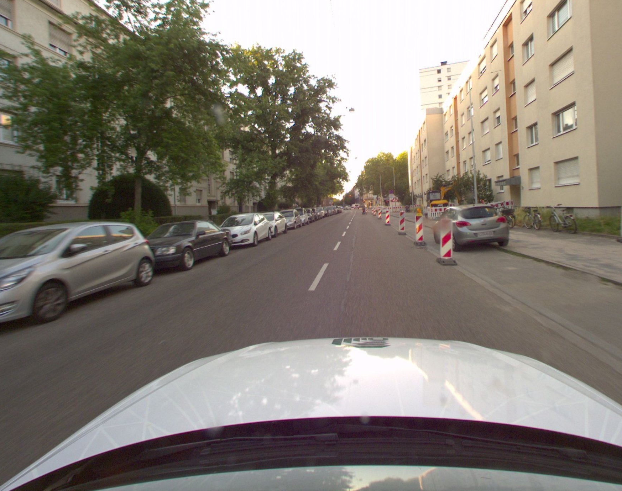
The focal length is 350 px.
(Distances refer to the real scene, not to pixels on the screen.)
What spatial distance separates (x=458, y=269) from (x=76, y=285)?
751 cm

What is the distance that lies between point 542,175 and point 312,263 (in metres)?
17.6

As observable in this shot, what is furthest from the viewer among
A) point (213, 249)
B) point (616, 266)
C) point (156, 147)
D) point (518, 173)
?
point (518, 173)

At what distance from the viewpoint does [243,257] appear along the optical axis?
38.0 ft

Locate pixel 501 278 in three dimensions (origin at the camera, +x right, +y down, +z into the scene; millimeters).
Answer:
(3870, 669, 6654)

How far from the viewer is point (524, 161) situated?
70.7 ft

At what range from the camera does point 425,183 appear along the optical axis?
181 ft

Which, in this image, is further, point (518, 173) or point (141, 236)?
point (518, 173)

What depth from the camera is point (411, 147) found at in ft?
246

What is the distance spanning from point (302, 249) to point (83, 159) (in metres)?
9.45

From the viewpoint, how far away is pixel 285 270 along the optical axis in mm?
8731

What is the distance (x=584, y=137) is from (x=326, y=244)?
1343 centimetres

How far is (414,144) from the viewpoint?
7140 cm

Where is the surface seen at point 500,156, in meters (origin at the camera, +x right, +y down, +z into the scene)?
(15.92, -7.30, 26.47)

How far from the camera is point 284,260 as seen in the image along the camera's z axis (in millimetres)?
10412

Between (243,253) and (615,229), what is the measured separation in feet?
43.3

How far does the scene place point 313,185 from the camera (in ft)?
185

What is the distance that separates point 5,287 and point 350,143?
36818mm

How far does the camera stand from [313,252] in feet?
39.3

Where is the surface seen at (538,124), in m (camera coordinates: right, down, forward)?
(14.09, -7.30, 19.01)

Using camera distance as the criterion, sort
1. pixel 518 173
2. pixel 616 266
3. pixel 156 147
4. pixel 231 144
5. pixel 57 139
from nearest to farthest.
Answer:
pixel 616 266 → pixel 57 139 → pixel 156 147 → pixel 518 173 → pixel 231 144

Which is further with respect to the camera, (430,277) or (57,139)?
(57,139)

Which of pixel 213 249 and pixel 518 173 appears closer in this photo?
pixel 213 249
